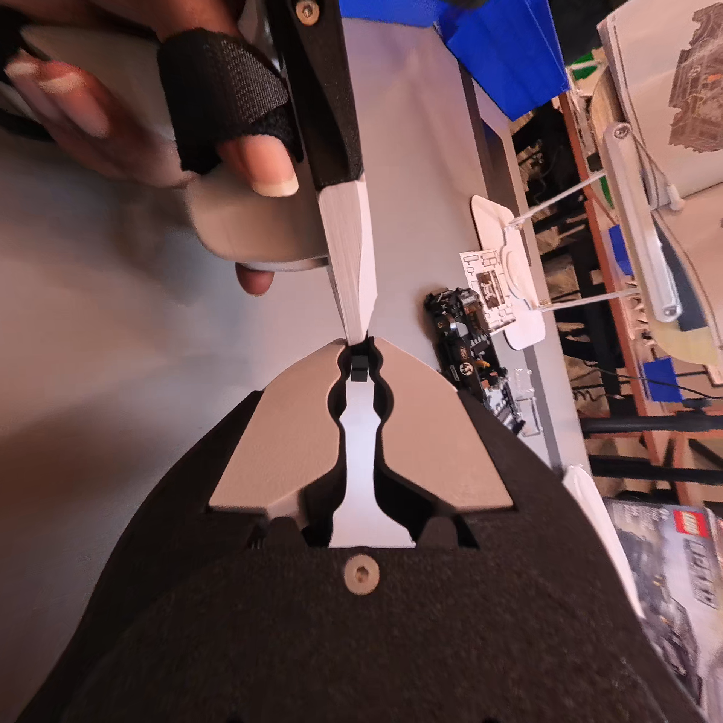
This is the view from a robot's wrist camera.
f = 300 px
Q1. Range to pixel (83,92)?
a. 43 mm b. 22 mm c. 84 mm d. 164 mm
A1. c.

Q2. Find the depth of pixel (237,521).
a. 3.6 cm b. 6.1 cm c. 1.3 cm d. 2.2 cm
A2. b.

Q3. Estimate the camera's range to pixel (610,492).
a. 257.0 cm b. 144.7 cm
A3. a.

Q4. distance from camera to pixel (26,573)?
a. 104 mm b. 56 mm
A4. a.

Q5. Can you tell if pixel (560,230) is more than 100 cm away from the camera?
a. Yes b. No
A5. a.

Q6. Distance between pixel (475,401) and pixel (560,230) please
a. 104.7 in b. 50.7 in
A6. a.

